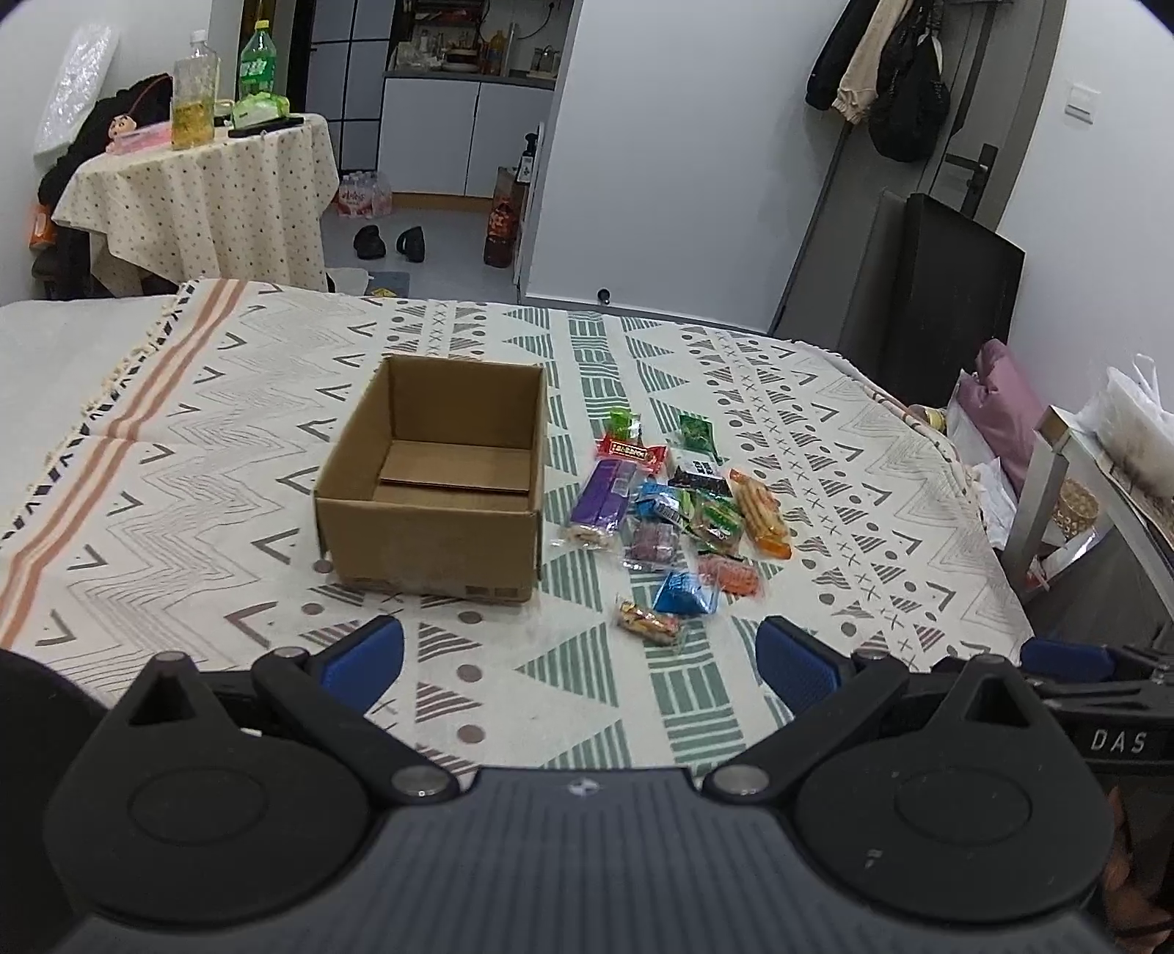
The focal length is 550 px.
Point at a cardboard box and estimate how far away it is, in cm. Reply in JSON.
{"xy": [430, 481], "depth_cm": 47.7}
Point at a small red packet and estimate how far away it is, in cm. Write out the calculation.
Pixel: (650, 459)
Edges: (597, 447), (664, 462)
Apparent span = √((664 − 597)² + (462 − 447)²) = 69 px
Real span ≈ 7.0 cm
Distance from the camera = focal length × real span / apparent span = 550 × 7.0 / 69 = 55.8 cm
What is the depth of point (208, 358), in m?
0.59
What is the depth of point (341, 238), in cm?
203.4
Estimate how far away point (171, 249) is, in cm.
68.0
